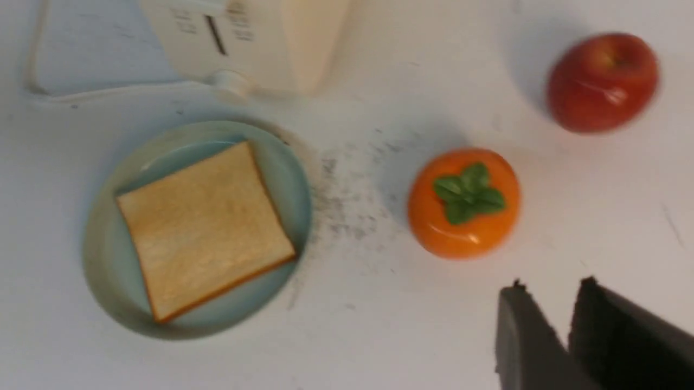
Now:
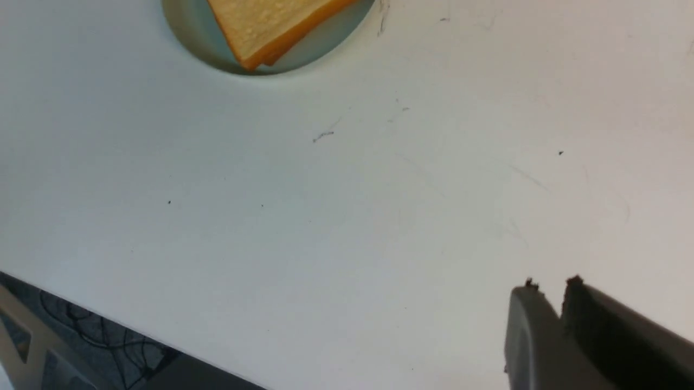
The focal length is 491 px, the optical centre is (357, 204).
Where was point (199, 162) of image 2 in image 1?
out of view
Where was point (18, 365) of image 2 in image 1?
out of view
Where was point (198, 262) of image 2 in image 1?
out of view
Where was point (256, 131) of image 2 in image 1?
[159, 381]
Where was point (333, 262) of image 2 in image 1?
out of view
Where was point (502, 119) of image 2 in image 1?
out of view
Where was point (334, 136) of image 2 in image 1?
out of view
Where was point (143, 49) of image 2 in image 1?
[64, 269]
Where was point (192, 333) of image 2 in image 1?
out of view
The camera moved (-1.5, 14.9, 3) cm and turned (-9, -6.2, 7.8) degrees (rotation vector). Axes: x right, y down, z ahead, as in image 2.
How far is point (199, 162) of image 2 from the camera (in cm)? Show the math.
In image 1: out of view, so can't triangulate
Depth by eye: about 39.2 cm
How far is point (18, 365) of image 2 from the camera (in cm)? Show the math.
In image 1: out of view, so can't triangulate
Depth by eye: about 47.4 cm
